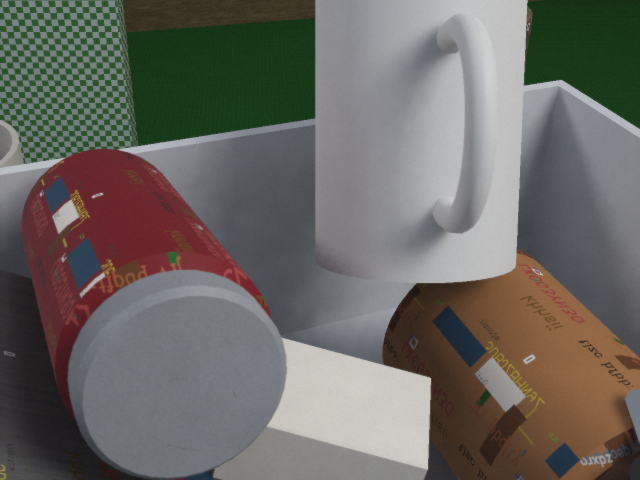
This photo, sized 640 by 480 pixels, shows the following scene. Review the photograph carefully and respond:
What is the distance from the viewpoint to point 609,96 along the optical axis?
3.046 meters

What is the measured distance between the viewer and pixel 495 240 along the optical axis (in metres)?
0.306

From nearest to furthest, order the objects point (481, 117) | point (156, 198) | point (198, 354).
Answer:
point (198, 354), point (481, 117), point (156, 198)

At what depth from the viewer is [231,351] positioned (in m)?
0.224

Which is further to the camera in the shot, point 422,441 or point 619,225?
point 619,225

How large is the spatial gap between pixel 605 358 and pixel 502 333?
0.038 metres

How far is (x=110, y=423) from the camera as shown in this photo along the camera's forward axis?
21.8 centimetres

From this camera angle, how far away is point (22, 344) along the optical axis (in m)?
0.286

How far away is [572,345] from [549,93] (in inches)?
6.38

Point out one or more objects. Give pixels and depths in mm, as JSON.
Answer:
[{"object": "jar", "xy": [148, 319], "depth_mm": 212}, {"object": "box", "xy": [340, 423], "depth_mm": 266}]

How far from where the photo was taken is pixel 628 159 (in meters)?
0.389

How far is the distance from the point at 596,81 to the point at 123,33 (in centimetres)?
192.9

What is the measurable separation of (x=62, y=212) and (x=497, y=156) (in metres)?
0.149

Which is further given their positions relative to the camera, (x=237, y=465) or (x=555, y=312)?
(x=555, y=312)

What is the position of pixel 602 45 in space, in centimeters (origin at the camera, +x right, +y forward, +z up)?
(114.5, 347.0, 78.8)

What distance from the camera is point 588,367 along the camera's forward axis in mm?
301

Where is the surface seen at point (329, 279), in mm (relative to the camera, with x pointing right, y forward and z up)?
(5, 435, -20)

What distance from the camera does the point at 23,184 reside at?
0.346 m
